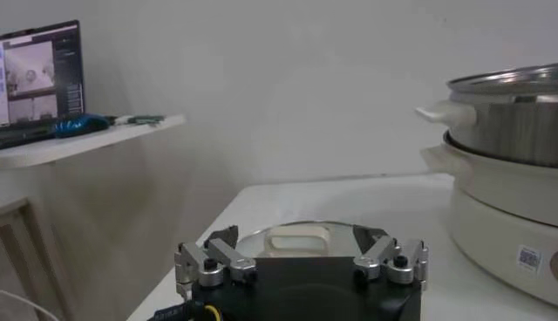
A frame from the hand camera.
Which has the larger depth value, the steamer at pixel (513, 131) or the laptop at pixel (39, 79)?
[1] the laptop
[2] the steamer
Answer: 1
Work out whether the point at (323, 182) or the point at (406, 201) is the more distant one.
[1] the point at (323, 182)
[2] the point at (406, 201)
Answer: 1
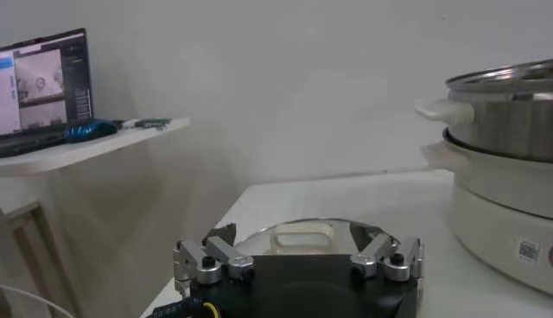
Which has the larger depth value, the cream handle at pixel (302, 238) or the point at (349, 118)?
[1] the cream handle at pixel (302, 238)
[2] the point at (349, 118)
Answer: 2
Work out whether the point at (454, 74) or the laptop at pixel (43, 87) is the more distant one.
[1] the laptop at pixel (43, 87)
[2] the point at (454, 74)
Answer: 1
